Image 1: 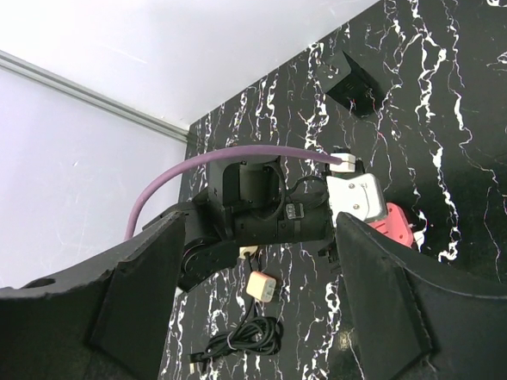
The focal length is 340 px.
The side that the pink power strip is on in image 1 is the right.
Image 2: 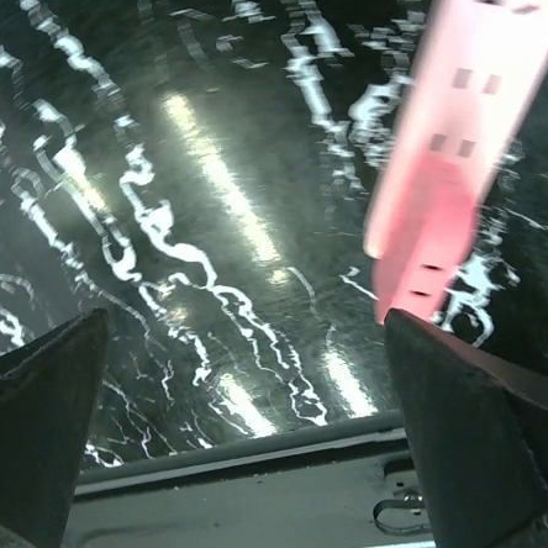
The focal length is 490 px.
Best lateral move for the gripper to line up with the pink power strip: right.
